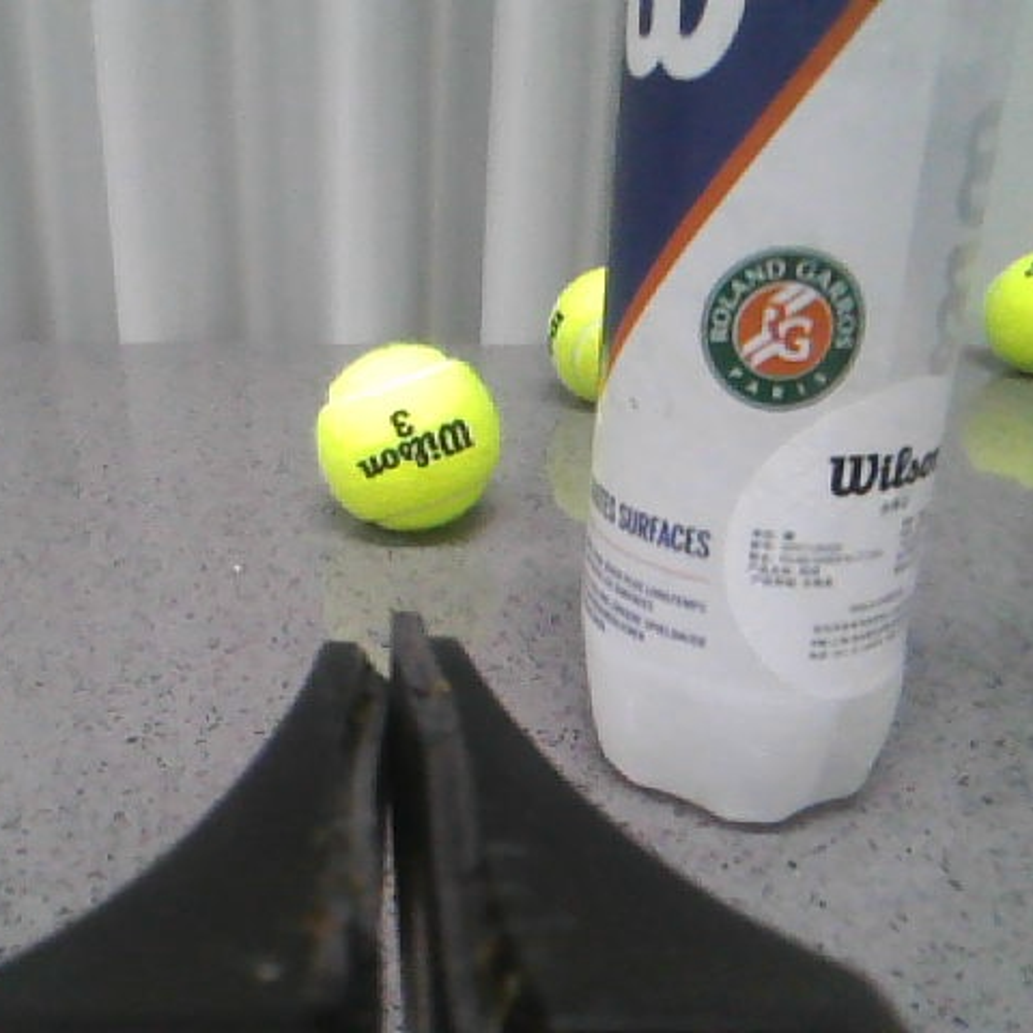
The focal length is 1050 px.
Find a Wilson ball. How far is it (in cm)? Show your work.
Position in the image: (405, 437)
Opposite edges: (408, 343), (408, 530)
Size in the image = 530 - 343 = 187 px
True size ≈ 6.8 cm
Distance from the camera = focal length * true size / size in the image = 1050 * 6.8 / 187 = 38.2 cm
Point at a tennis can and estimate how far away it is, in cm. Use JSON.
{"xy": [760, 476], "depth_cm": 21.0}
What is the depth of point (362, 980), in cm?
6.3
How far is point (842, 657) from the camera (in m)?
0.22
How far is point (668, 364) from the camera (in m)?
0.21
